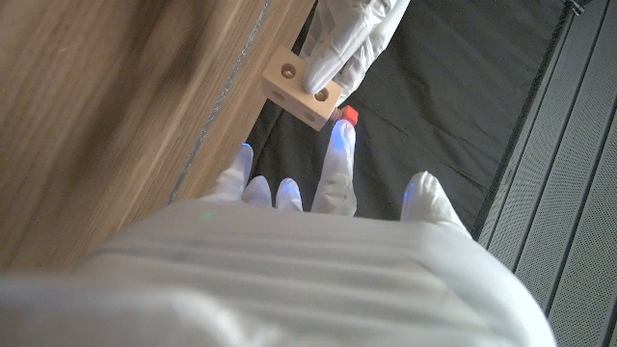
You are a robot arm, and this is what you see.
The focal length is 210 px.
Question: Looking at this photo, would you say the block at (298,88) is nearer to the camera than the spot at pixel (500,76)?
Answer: yes

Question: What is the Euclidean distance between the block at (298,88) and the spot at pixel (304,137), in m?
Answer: Best guess: 0.492m.

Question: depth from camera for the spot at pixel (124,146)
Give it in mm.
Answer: Around 225mm.

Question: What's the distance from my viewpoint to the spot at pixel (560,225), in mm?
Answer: Estimated at 1180mm.

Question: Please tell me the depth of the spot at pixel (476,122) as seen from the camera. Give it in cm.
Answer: Close to 74.6cm.

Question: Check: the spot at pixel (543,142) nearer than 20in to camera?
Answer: no

